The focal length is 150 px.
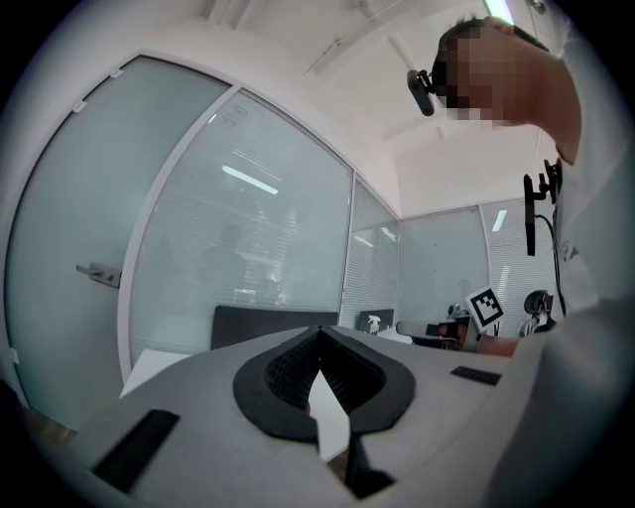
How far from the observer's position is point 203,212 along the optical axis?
58.5cm

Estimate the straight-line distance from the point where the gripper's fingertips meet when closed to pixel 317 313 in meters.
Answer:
0.89

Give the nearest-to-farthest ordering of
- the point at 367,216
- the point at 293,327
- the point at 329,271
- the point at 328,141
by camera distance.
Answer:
1. the point at 293,327
2. the point at 329,271
3. the point at 328,141
4. the point at 367,216

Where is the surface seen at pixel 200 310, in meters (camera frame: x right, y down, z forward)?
(-0.524, 0.253, 0.542)

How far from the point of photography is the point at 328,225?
1122mm

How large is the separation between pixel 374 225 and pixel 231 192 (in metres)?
1.42

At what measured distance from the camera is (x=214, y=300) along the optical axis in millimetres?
589

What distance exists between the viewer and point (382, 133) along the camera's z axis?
7.239 ft

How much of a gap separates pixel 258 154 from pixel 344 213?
0.81 m

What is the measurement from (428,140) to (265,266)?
3.47 meters

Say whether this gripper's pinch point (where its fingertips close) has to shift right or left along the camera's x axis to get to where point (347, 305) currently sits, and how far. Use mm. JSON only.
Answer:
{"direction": "right", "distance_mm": 233}

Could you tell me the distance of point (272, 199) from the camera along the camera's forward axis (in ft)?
2.72

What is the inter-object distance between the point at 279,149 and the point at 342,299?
1198 mm

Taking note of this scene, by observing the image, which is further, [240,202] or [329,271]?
[329,271]

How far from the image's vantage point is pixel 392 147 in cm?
238.3

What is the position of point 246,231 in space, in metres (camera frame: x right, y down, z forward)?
(-0.369, -0.111, 0.720)

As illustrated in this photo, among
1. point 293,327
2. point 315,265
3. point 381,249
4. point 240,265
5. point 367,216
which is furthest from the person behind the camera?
point 381,249

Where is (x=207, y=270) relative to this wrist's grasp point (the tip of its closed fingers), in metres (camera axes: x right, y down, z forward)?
(-0.507, 0.024, 0.473)

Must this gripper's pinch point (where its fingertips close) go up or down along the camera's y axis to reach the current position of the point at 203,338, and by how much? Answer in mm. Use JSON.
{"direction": "down", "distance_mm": 336}

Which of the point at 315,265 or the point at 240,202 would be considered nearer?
the point at 240,202

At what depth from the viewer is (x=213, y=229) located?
614 mm

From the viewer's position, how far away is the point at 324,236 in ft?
3.55

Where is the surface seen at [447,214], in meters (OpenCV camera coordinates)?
(1.825, -0.545, 1.692)

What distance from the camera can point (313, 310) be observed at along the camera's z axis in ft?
3.13

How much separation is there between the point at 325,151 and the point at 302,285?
1.16 m

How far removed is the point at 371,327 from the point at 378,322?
0.237ft

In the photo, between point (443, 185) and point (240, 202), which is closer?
point (240, 202)
